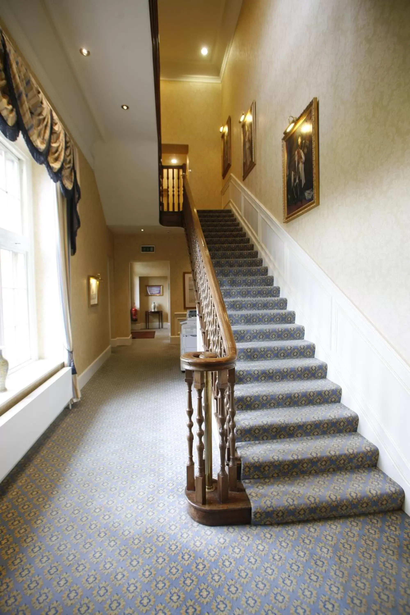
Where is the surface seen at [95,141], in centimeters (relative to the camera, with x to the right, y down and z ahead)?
(-208, -313, 552)

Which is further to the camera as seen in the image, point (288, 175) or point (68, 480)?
point (288, 175)

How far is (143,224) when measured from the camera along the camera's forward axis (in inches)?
288

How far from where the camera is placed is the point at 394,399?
223cm

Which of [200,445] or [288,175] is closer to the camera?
[200,445]

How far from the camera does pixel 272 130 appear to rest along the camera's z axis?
4.82m

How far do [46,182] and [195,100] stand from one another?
282 inches

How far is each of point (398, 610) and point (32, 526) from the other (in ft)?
7.26

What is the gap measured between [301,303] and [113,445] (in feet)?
9.21

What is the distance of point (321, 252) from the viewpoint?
3336mm

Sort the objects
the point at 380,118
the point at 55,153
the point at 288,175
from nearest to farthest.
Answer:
the point at 380,118
the point at 55,153
the point at 288,175

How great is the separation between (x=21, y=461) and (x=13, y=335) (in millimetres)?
1393

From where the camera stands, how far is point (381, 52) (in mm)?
2309

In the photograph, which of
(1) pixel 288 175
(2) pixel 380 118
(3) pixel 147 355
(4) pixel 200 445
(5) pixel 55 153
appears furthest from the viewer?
(3) pixel 147 355

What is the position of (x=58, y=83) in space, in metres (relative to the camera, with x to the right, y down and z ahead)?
(-1.82, -2.79, 3.65)

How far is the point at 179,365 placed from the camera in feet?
20.4

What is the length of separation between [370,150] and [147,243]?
22.7 feet

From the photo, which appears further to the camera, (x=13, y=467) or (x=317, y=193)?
(x=317, y=193)

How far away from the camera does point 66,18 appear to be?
9.93ft

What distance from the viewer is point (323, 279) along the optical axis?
3.25 m

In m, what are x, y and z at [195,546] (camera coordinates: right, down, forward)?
(-0.06, 1.50, 1.83)

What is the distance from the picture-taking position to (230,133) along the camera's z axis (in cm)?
763

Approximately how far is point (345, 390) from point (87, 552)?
245 centimetres
